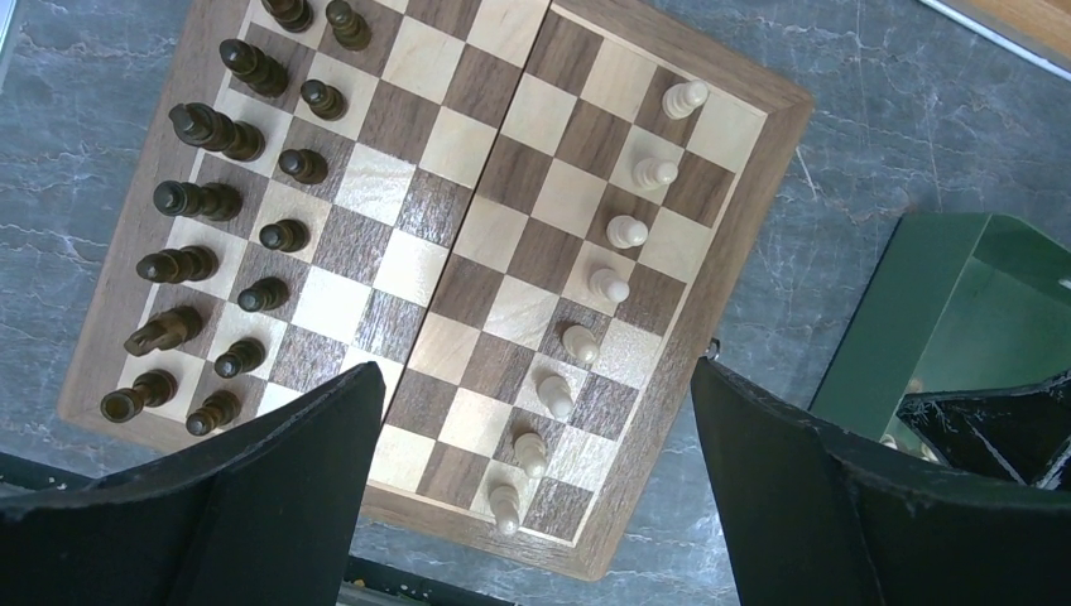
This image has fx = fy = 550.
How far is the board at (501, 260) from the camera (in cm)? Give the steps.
Actual size ≈ 28.5 cm
Edge pixels: (146, 143), (712, 331)
Apparent size = sqrt((712 - 146)^2 + (331 - 143)^2) = 596 px
Distance = focal length * actual size / apparent size = 550 * 28.5 / 596 = 26.3 cm
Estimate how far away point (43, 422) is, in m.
0.276
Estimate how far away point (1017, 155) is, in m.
0.326
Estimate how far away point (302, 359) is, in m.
0.263
